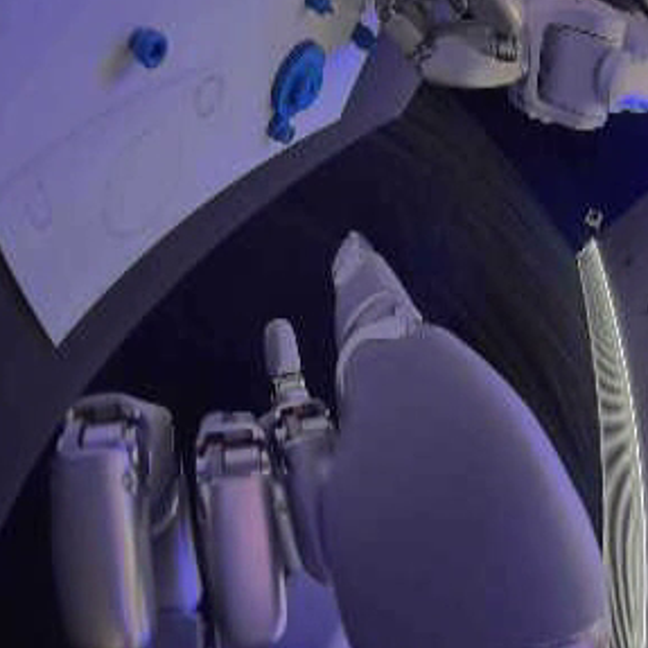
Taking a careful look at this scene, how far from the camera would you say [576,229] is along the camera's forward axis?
219.2cm

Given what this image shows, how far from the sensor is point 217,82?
18.1 centimetres

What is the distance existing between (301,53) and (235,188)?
13.5cm

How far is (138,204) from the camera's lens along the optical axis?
184mm

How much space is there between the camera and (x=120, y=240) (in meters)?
0.185

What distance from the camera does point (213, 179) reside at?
9.85 inches

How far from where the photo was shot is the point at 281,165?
0.374 metres

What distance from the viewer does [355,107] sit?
0.450 meters

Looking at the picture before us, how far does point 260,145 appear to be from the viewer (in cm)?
28.3

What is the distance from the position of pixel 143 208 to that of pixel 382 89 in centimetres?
46.1

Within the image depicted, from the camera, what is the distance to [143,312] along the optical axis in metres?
0.272

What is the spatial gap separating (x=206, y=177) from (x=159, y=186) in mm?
53

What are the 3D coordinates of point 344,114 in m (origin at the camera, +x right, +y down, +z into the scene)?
(0.024, -0.259, 0.434)

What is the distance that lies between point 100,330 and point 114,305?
0.020m

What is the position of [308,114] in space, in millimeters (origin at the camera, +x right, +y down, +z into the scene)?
(-22, -191, 323)

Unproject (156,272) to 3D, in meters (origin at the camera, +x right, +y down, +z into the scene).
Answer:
(-0.156, -0.042, 0.266)

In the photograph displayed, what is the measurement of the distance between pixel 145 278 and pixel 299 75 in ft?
0.628

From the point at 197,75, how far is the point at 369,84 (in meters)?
0.351
